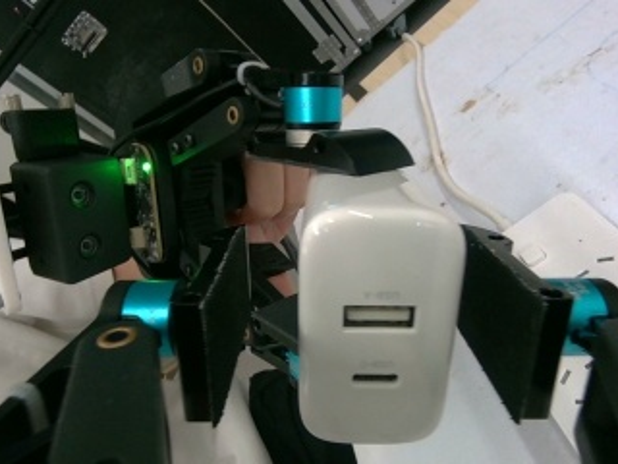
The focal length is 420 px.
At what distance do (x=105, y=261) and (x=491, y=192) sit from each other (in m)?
0.284

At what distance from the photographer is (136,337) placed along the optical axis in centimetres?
6.5

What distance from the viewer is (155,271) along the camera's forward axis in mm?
174

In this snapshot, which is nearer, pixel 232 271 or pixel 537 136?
pixel 232 271

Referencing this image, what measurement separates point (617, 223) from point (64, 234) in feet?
0.984

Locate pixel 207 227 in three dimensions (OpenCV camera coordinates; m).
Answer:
(-0.041, -0.002, 0.169)

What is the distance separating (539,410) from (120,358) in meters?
0.070

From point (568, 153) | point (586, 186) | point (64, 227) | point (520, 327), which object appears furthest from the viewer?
point (568, 153)

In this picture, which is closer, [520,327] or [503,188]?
[520,327]

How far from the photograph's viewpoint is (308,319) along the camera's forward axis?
8.5cm

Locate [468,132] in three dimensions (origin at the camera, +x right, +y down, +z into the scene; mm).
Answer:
(145, -91, 383)

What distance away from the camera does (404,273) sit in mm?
80

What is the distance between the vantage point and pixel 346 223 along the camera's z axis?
78 mm

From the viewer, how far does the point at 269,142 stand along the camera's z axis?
11.9 cm

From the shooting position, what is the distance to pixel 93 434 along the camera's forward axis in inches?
1.90

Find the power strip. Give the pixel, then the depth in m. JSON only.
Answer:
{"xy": [593, 252], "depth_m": 0.233}

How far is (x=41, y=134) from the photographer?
0.484 feet

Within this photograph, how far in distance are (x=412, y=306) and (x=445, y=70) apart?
0.436m
